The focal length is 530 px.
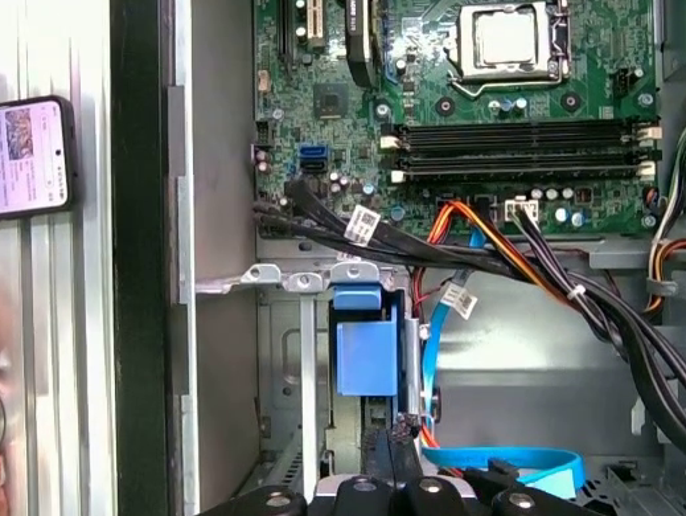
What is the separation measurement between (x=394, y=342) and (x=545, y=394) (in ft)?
0.630

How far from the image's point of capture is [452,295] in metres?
0.287

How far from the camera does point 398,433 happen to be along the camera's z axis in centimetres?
16.4

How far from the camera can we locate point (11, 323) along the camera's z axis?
0.381 m

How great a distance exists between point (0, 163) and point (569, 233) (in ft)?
1.261

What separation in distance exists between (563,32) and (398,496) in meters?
0.295

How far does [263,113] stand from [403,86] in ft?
0.297

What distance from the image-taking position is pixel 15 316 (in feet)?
1.249

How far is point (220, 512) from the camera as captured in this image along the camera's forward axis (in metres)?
0.102

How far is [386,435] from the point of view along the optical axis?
0.163 metres

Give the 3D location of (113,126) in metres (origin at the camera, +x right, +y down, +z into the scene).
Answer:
(-0.080, -0.046, 0.182)

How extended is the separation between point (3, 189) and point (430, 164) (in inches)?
11.61

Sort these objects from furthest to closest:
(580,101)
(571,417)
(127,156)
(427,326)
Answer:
1. (571,417)
2. (580,101)
3. (427,326)
4. (127,156)

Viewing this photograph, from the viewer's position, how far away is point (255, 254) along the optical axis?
34.7 centimetres

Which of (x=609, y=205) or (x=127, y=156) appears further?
(x=609, y=205)

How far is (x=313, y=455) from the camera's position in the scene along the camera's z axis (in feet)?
0.640

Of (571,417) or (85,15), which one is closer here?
(571,417)

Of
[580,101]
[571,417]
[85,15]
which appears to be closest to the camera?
[580,101]

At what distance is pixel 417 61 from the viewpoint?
0.322 m

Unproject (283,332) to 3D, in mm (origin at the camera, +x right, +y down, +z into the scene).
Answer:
(-39, 49, 350)

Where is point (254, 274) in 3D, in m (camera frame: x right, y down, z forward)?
(-0.033, 0.006, 0.195)

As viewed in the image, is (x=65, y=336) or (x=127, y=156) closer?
(x=127, y=156)

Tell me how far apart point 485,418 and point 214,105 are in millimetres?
252
